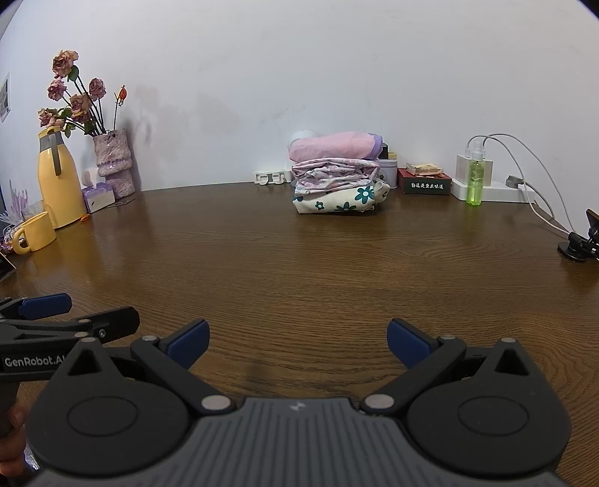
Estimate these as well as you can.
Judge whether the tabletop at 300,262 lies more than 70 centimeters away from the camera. No
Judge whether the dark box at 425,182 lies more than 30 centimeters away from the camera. Yes
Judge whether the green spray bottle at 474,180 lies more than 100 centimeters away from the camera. No
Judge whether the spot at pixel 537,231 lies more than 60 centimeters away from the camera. No
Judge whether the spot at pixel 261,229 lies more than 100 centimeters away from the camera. No
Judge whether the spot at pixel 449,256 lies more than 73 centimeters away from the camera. No
